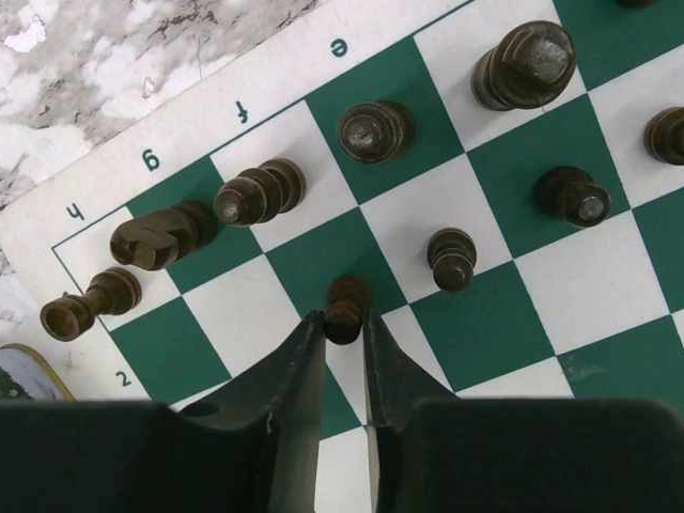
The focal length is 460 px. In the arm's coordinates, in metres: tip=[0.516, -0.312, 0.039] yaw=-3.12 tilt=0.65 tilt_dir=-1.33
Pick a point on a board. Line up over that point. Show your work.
Board: pixel (650, 305)
Where the gripper would land: (344, 320)
Error right in the picture ≈ 0.096 m
Error up in the picture ≈ 0.006 m
Picture right, in the arm's axes = (cos(yaw), sin(yaw)) = (cos(-3.12), sin(-3.12)) = (-1.000, -0.022)
Picture up, in the arm's axes = (-sin(yaw), cos(yaw)) = (0.022, -1.000)
Move = error right × picture right + error up × picture up = 0.096 × (-1.000, -0.022) + 0.006 × (0.022, -1.000) = (-0.096, -0.008) m
New position = tip + move = (0.516, -0.312) + (-0.096, -0.008) = (0.420, -0.320) m
Distance to move = √((-0.096)² + (-0.008)²) = 0.096 m
Lined up already (within 0.02 m)? 0.096 ≥ 0.02, so no
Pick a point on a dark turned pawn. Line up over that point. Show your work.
Dark turned pawn: pixel (111, 298)
Where the gripper would land: (344, 320)
Error right in the picture ≈ -0.082 m
Error up in the picture ≈ 0.003 m
Picture right, in the arm's axes = (cos(yaw), sin(yaw)) = (cos(-3.12), sin(-3.12)) = (-1.000, -0.022)
Picture up, in the arm's axes = (-sin(yaw), cos(yaw)) = (0.022, -1.000)
Move = error right × picture right + error up × picture up = -0.082 × (-1.000, -0.022) + 0.003 × (0.022, -1.000) = (0.082, -0.001) m
New position = tip + move = (0.516, -0.312) + (0.082, -0.001) = (0.598, -0.313) m
Distance to move = √(0.082² + (-0.001)²) = 0.082 m
Lined up already (within 0.02 m)? 0.082 ≥ 0.02, so no
